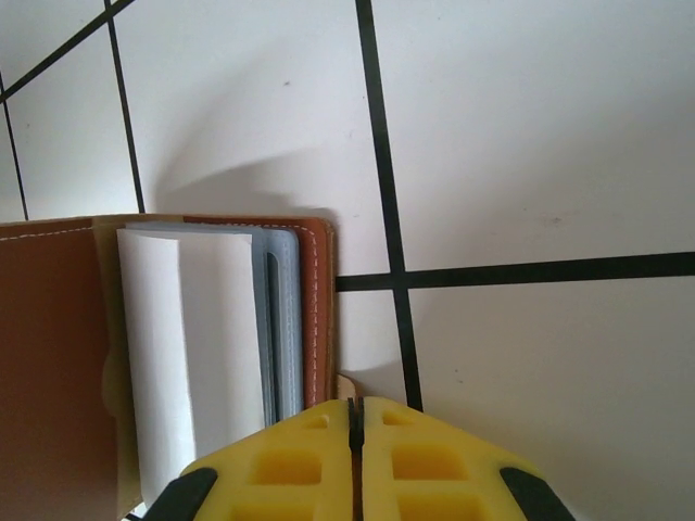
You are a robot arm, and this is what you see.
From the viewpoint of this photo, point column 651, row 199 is 7.1 cm away.
